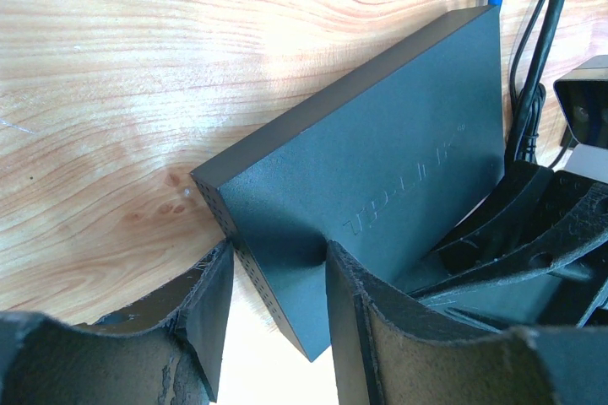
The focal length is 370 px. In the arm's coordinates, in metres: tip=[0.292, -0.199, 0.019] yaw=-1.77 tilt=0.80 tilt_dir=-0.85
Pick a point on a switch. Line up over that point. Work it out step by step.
Switch: at (390, 143)
Going straight down, the gripper lands at: (278, 248)
Offset right in the image ≈ 0.048 m
Offset up in the image ≈ 0.041 m
Image right, in the arm's axes = (cos(yaw), sin(yaw)) = (cos(-1.77), sin(-1.77)) = (-0.198, -0.980)
Image up, in the arm's axes = (-sin(yaw), cos(yaw)) = (0.980, -0.198)
Move = offset right · image right + offset up · image up = 0.048 · (-0.198, -0.980) + 0.041 · (0.980, -0.198) = (0.031, -0.055) m
New position = tip + move = (0.292, -0.199) + (0.031, -0.055) = (0.323, -0.254) m
Length of the move = √(0.031² + (-0.055)²) = 0.063 m
Lined up before moving (within 0.02 m)? 0.063 ≥ 0.02, so no
